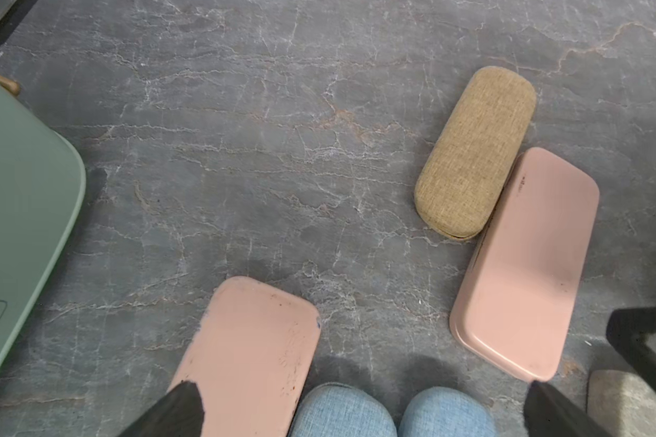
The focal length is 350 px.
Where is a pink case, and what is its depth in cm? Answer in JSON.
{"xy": [510, 314], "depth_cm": 23.8}
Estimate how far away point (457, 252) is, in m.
0.28
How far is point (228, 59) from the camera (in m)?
0.30
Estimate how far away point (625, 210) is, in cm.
32.2
